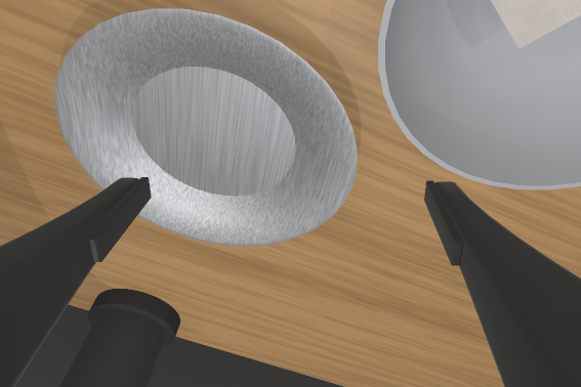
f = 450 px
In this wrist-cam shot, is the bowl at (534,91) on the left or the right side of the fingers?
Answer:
right
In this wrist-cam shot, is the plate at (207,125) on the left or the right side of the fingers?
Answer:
left
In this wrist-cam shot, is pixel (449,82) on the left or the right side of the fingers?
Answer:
right
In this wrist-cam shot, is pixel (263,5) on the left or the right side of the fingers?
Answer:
left
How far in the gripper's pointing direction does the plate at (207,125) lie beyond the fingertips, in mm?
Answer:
168
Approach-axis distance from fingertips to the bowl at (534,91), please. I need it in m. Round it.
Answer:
0.13
